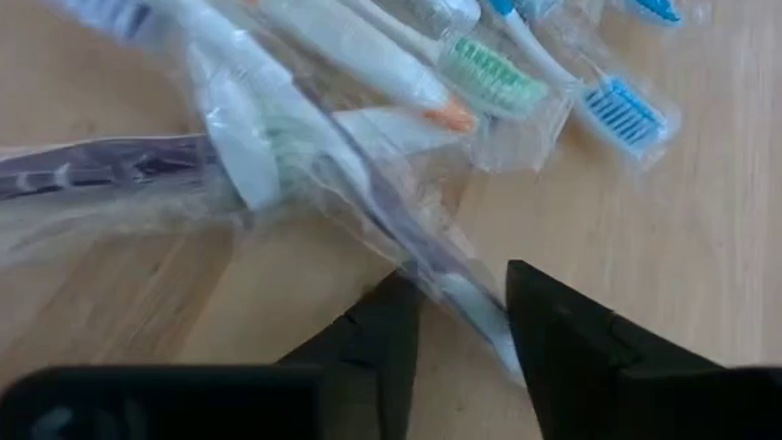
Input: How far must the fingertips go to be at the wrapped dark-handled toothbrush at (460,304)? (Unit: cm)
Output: 0.8
